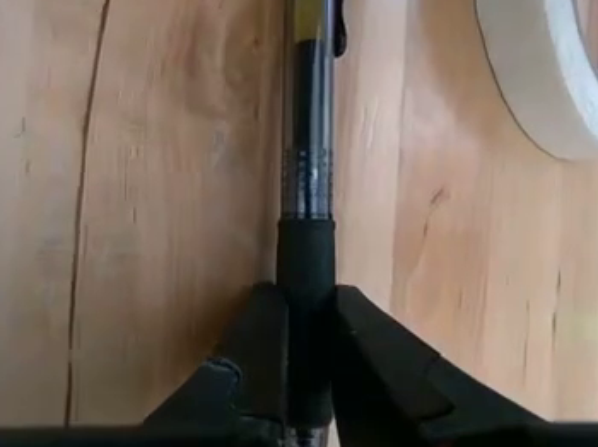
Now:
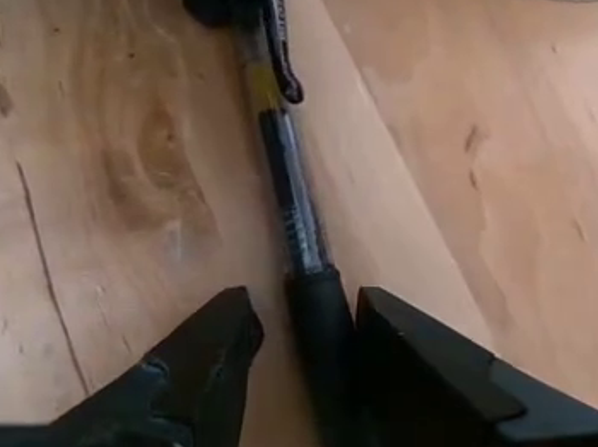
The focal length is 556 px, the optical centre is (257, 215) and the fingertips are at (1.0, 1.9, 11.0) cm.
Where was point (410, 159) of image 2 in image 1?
[401, 187]
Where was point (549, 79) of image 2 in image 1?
[493, 182]
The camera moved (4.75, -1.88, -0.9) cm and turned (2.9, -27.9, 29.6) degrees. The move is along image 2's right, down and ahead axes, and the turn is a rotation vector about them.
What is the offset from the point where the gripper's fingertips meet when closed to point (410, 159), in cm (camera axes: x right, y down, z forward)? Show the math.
In image 1: (401, 187)
Lens distortion: small
Without the rotation = (401, 187) rotated by (-2.9, 27.9, -29.6) degrees = (707, 41)
Disparity in x = 707 − 410 = 297 px
Pixels from centre = 707 − 257 = 450 px
Depth = (focal length × move right − pixels from centre × move ahead) / disparity = (556 × 4.75 − 450 × (-0.9)) / 297 = (2641 − (-405)) / 297 = 3046 / 297 = 10.3 cm
Right of the camera = (x − centre x) × depth / focal length = (410 − 257) × 10.3 / 556 = 2.8 cm
Down from the camera = (y − centre y) × depth / focal length = (159 − 215) × 10.3 / 556 = -1.0 cm
From the fingertips = (right, down, depth) − fingertips = (2.8, -1.0, 10.3) − (1.0, 1.9, 11.0) = (1.8, -2.9, -0.7) cm
Between the fingers? no
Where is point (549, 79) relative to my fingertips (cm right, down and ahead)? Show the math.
In image 1: (493, 182)
Lens distortion: small
Without the rotation = (493, 182) rotated by (-2.9, 27.9, -29.6) degrees = (847, -45)
Disparity in x = 847 − 549 = 298 px
Pixels from centre = 847 − 257 = 590 px
Depth = (focal length × move right − pixels from centre × move ahead) / disparity = (556 × 4.75 − 590 × (-0.9)) / 298 = (2641 − (-531)) / 298 = 3172 / 298 = 10.6 cm
Right of the camera = (x − centre x) × depth / focal length = (549 − 257) × 10.6 / 556 = 5.6 cm
Down from the camera = (y − centre y) × depth / focal length = (79 − 215) × 10.6 / 556 = -2.6 cm
From the fingertips = (right, down, depth) − fingertips = (5.6, -2.6, 10.6) − (1.0, 1.9, 11.0) = (4.6, -4.5, -0.4) cm
Between the fingers? no
